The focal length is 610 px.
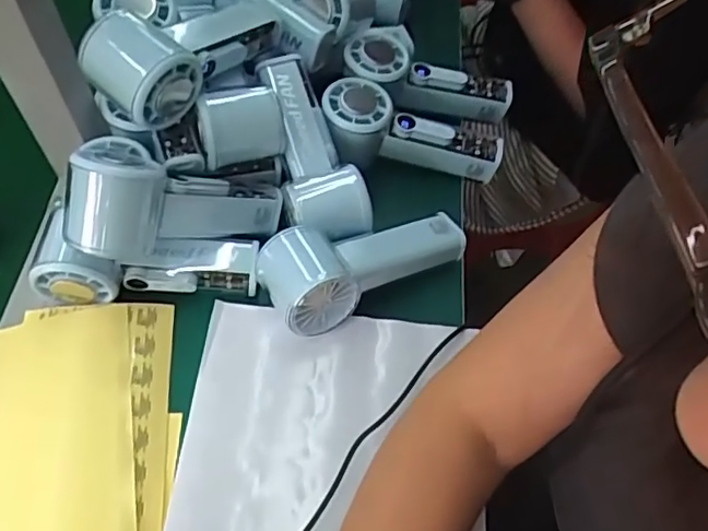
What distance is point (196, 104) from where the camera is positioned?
0.432m

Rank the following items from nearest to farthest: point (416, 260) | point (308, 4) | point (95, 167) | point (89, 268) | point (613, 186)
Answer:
point (95, 167) → point (89, 268) → point (416, 260) → point (308, 4) → point (613, 186)

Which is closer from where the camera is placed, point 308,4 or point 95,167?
point 95,167

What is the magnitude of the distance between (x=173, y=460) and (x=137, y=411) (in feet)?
0.135

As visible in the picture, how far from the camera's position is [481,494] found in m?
0.329

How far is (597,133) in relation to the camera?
719 millimetres

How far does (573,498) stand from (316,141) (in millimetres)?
308

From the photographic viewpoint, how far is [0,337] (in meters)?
0.430

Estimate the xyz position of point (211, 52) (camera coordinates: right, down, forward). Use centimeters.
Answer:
(-10.2, -15.1, 43.7)

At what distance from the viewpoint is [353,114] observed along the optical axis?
1.616ft

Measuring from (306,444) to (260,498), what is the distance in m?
0.044

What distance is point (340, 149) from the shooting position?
511 millimetres

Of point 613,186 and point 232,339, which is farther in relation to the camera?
point 613,186

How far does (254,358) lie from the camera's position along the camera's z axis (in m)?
0.431

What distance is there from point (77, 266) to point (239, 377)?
5.18 inches

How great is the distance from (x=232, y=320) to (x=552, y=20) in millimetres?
428

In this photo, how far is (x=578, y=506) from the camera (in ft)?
1.031

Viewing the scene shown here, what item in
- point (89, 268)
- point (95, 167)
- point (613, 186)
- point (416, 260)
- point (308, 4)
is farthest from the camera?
point (613, 186)

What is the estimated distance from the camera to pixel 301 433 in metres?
0.407

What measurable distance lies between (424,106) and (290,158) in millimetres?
149

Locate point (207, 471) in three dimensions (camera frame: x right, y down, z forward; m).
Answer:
(-0.092, 0.129, 0.385)

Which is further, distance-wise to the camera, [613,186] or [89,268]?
[613,186]

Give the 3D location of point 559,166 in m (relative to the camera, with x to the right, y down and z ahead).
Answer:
(0.251, -0.120, 0.747)
